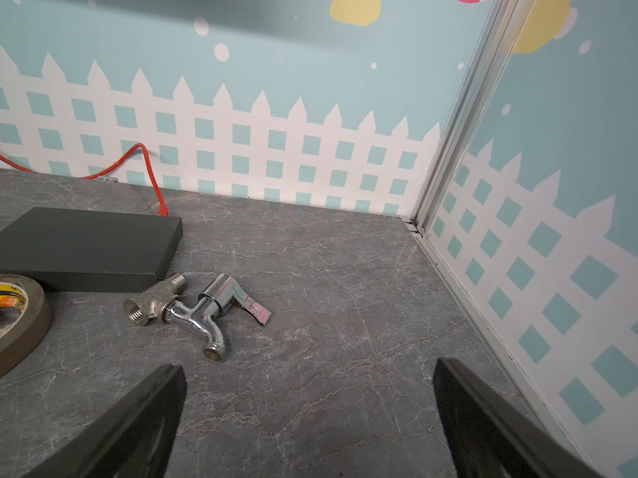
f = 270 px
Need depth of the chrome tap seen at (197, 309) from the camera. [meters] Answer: 0.242
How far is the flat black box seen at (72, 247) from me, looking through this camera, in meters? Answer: 0.265
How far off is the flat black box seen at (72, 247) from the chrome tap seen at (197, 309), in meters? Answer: 0.153
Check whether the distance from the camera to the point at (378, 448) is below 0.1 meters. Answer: No.
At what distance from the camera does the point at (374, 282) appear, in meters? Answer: 0.359
